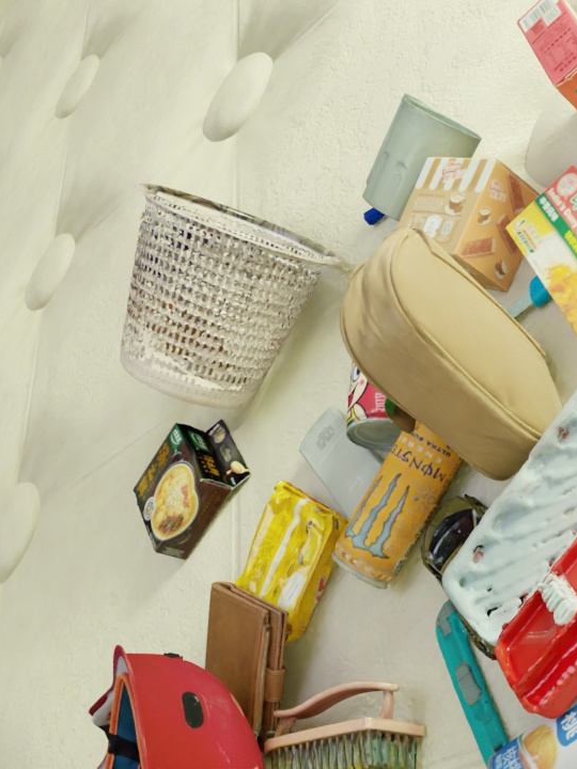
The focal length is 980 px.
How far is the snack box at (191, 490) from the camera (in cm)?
108.3
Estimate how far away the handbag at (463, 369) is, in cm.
74.9
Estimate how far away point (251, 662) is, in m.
0.861
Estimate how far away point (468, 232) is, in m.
0.850
